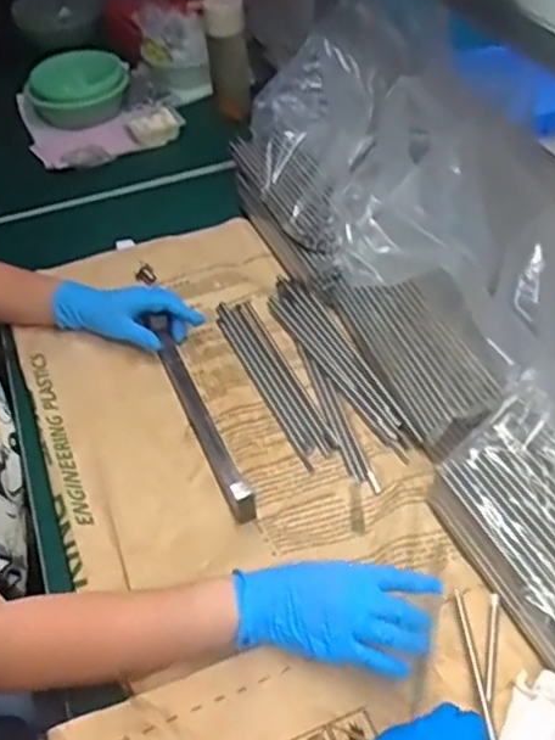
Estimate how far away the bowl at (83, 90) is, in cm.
135.7
